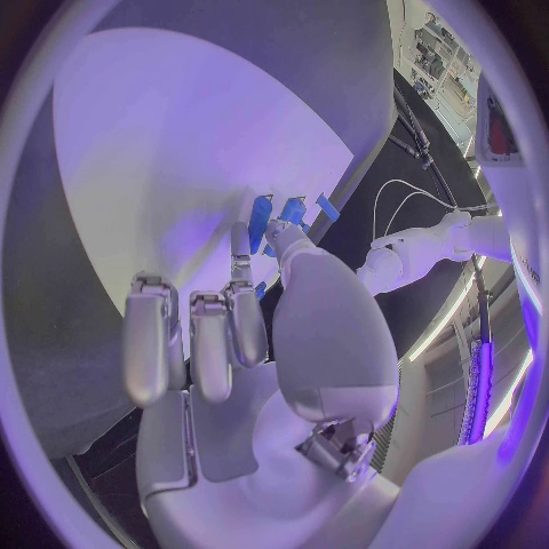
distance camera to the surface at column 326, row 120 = 12.4 centimetres
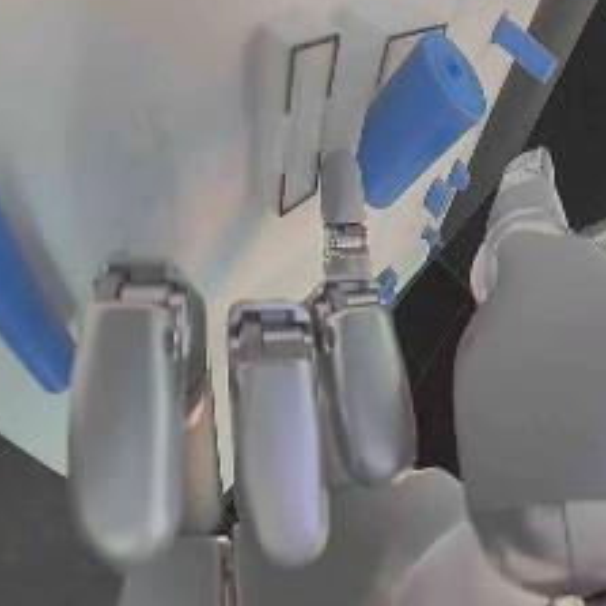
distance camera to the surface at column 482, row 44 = 19.5 centimetres
